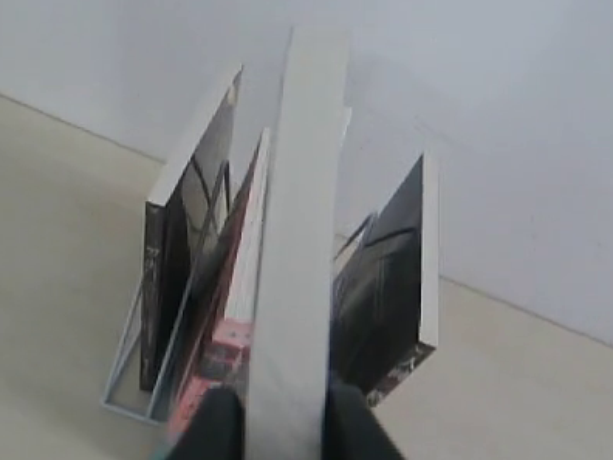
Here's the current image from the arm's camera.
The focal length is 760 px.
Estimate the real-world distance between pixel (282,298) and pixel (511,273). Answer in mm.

Close to 593 mm.

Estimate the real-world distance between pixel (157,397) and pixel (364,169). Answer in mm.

Close to 253 mm.

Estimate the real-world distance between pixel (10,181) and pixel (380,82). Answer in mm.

Close to 329 mm.

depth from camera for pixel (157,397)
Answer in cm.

Its depth is about 55.2 cm.

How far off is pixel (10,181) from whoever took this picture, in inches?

Maybe 25.9 in.

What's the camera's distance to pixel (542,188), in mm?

The depth is 607 mm.

